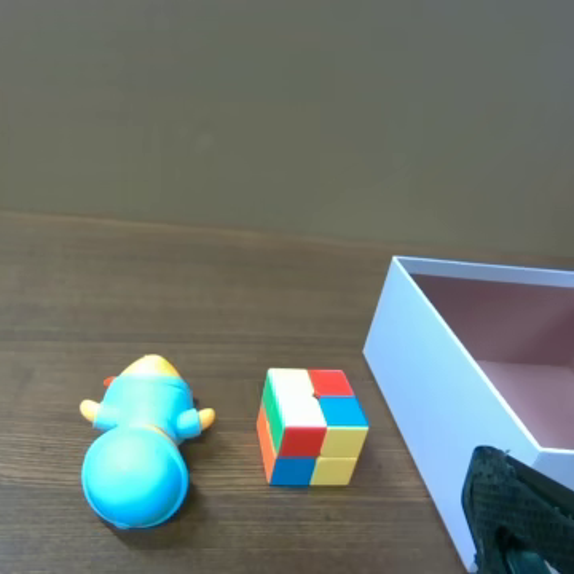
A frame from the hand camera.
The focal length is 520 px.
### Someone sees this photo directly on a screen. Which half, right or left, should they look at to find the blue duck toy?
left

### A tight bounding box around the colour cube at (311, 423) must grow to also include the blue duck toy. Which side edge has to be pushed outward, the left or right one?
left

